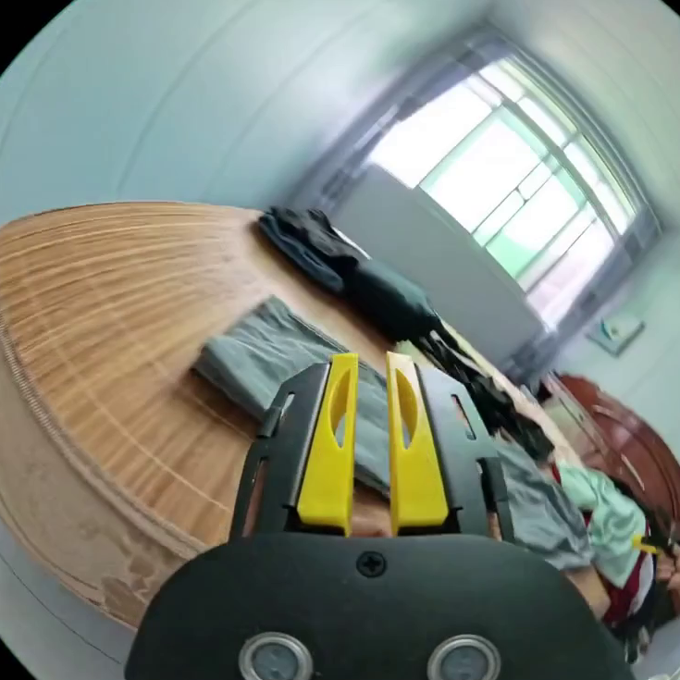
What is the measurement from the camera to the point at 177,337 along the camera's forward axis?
0.262 m

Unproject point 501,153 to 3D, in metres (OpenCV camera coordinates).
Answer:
(1.527, -1.917, 1.903)

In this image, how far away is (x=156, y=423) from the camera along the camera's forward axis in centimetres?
18.0

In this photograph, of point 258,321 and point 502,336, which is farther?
point 502,336

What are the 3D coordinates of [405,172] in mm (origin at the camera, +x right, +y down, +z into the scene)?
(598, -1666, 2243)

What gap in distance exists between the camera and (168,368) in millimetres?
228

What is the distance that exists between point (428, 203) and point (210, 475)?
2.714 m

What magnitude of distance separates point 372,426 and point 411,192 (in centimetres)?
255.6

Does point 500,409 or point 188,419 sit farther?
point 500,409

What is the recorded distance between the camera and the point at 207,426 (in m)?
0.210

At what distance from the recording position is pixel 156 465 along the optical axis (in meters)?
0.155

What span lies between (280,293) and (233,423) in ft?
1.057

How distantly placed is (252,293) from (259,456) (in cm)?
39.7

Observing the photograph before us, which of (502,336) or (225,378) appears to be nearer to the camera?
(225,378)

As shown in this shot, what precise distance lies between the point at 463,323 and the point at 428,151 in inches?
71.07

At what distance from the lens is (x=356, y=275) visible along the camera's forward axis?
27.64 inches

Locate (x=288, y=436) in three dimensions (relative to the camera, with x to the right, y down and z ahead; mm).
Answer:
(-17, 31, 81)

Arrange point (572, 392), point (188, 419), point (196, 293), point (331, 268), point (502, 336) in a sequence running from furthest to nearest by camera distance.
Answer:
point (502, 336) > point (572, 392) > point (331, 268) > point (196, 293) > point (188, 419)

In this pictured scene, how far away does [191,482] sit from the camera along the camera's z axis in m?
0.163

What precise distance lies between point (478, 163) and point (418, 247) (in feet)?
3.603

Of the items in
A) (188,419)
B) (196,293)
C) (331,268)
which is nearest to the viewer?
(188,419)

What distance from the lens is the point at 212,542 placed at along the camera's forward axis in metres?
0.138

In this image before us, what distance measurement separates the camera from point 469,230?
229.0 centimetres
